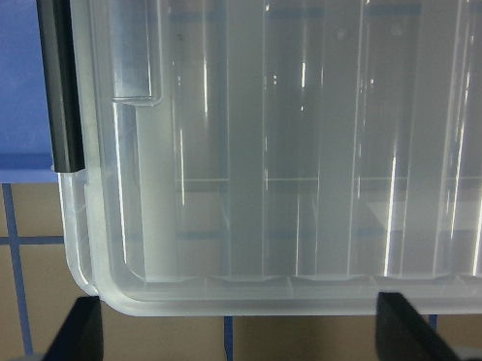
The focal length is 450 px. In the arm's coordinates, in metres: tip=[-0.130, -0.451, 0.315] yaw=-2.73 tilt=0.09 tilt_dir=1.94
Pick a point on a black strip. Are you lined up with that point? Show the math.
Black strip: pixel (55, 53)
Going straight down, the gripper lands at: (216, 138)
Error right in the picture ≈ -0.101 m
Error up in the picture ≈ 0.089 m
Picture right, in the arm's axes = (cos(yaw), sin(yaw)) = (cos(-2.73), sin(-2.73)) = (-0.916, -0.400)
Picture up, in the arm's axes = (-sin(yaw), cos(yaw)) = (0.400, -0.916)
Move = error right × picture right + error up × picture up = -0.101 × (-0.916, -0.400) + 0.089 × (0.400, -0.916) = (0.128, -0.041) m
New position = tip + move = (-0.130, -0.451) + (0.128, -0.041) = (-0.002, -0.492) m
Distance to move = √(0.128² + (-0.041)²) = 0.134 m
Lined up (within 0.02 m)? 0.134 ≥ 0.02, so no
